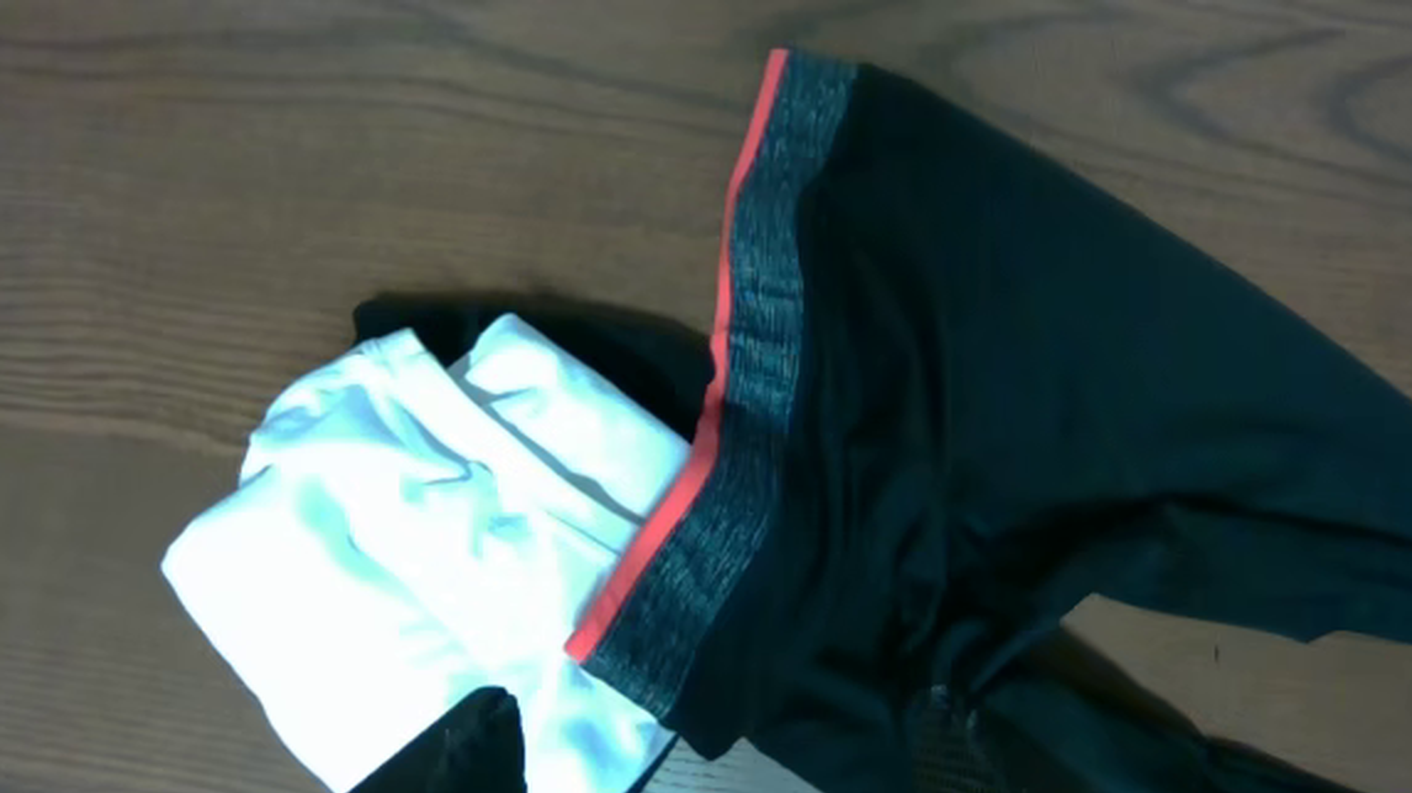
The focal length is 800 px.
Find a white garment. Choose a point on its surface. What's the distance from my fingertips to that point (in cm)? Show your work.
Where the fingertips would meet: at (712, 727), depth ≈ 9.5 cm
White garment: at (388, 577), depth ≈ 32.8 cm
Ahead = object depth - fingertip depth = 32.8 - 9.5 = 23.3 cm
Right of the fingertips ≈ -13.5 cm
Down from the fingertips ≈ 2.1 cm
Distance = √(ahead² + right² + down²) = √(23.3² + (-13.5)² + 2.1²) = 27.0 cm
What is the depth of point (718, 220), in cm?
41.7
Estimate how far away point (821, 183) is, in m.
0.410
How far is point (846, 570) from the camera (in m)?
0.390
